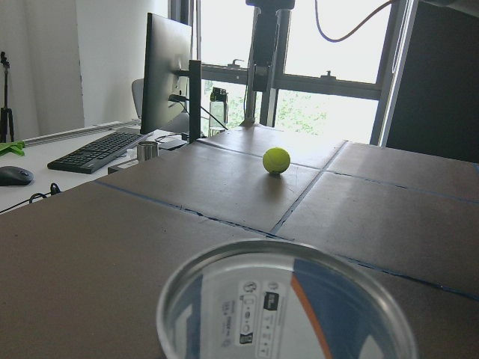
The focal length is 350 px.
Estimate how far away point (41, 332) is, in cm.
35.3
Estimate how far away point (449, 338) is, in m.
0.388
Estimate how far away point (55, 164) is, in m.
1.044
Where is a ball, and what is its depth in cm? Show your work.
Pixel: (277, 160)
Endpoints: (263, 160), (290, 160)
Size in the image = 290 - 263 = 27 px
Real size ≈ 6.5 cm
Distance from the camera = focal length * real size / size in the image = 350 * 6.5 / 27 = 84.3 cm
